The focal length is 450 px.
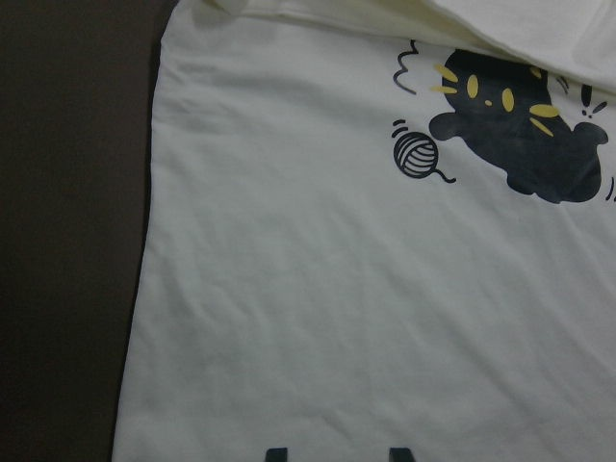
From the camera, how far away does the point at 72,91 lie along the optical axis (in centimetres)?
23.2

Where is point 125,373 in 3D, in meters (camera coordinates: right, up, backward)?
(-0.085, -0.066, -0.209)

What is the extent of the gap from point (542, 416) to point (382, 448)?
11.0cm

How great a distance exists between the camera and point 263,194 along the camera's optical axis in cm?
25.1

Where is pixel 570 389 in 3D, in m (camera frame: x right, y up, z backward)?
(0.168, -0.100, -0.286)

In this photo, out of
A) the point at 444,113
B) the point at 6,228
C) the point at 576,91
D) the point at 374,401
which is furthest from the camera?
the point at 576,91

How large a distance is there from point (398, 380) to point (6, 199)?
22.1 cm

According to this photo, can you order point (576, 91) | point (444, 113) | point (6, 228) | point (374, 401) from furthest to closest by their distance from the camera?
1. point (576, 91)
2. point (444, 113)
3. point (374, 401)
4. point (6, 228)

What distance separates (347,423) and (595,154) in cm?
27.7

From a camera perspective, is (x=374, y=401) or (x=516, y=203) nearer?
(x=374, y=401)

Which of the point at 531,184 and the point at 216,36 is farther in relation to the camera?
the point at 531,184

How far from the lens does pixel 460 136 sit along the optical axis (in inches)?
11.93

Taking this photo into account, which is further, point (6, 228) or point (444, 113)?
point (444, 113)

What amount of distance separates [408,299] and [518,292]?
0.08 m

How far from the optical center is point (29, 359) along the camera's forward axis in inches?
7.83

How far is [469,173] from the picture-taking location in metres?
0.30

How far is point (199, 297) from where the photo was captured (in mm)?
228

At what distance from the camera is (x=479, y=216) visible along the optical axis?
0.963 ft

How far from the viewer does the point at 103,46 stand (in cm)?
24.3

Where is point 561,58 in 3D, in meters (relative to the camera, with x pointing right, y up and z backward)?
(0.200, 0.138, -0.352)

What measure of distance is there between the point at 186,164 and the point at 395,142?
0.427 ft

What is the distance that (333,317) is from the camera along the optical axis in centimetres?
24.8

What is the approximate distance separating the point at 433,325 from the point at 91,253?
0.626ft
